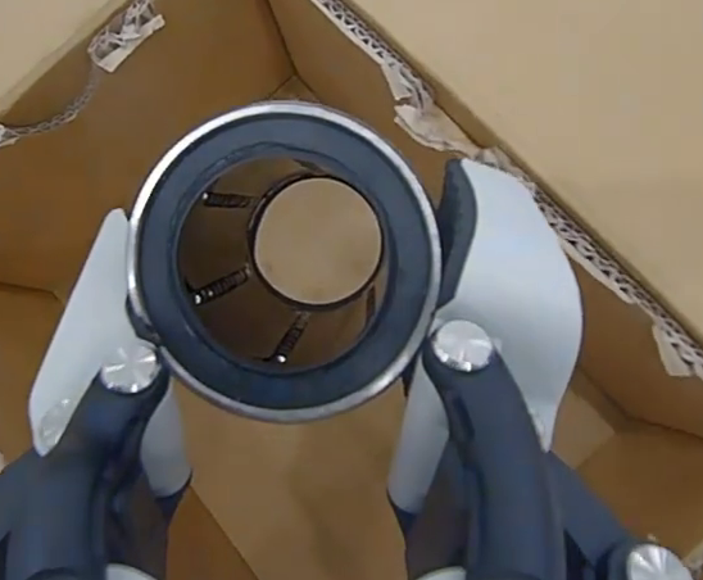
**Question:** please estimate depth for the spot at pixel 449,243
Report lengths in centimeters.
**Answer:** 10.3 cm

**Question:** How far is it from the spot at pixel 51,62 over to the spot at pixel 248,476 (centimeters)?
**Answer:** 25.1 cm

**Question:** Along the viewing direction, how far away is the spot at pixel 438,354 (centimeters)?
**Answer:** 8.9 cm

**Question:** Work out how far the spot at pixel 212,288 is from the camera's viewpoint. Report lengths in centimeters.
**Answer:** 10.4 cm

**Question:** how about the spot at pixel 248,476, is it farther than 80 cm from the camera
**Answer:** no

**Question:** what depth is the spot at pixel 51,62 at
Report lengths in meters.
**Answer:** 0.242 m

